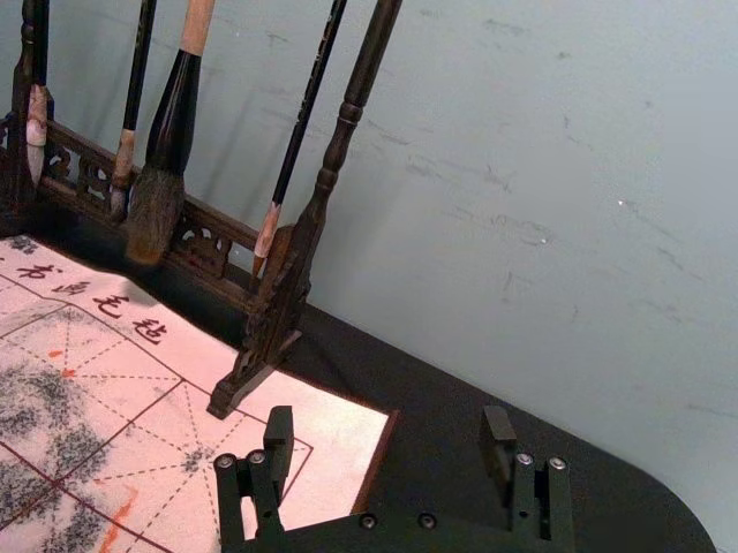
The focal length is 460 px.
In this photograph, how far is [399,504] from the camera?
284mm

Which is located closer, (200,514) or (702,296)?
(200,514)

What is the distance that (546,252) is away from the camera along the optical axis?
380 mm

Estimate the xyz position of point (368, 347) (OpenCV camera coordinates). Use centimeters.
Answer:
(0.2, 6.6, 42.1)

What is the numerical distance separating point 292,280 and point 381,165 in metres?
0.152

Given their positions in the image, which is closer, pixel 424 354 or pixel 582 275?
pixel 582 275

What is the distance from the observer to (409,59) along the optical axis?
362 mm

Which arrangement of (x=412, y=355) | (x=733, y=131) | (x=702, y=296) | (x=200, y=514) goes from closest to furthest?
(x=200, y=514), (x=733, y=131), (x=702, y=296), (x=412, y=355)

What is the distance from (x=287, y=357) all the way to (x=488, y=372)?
0.620 feet

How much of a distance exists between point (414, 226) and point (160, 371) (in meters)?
0.233

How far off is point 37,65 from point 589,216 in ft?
1.388

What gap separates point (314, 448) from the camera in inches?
11.68

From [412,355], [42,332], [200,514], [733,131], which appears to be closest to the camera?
[200,514]

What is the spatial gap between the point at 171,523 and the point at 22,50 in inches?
13.34

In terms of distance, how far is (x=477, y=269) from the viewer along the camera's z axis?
39.9cm

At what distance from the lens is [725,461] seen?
39.3 centimetres

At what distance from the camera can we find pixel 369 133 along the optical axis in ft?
1.277

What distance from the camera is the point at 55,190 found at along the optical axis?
353mm

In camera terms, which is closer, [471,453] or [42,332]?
[42,332]

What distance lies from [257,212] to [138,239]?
153mm

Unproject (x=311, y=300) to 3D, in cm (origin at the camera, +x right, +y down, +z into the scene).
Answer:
(-5.4, 2.3, 45.1)

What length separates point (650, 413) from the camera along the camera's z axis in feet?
1.301

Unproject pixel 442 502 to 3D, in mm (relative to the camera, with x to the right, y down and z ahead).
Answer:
(50, 149, 297)
